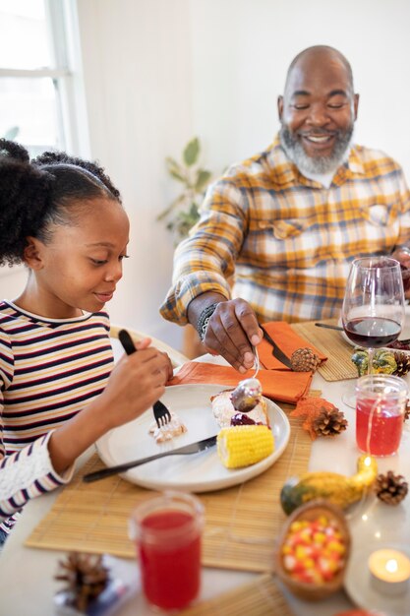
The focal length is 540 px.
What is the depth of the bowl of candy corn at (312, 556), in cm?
66.9
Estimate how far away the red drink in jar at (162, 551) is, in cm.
64.8
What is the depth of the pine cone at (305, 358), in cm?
132.4
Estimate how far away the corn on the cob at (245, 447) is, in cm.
91.3
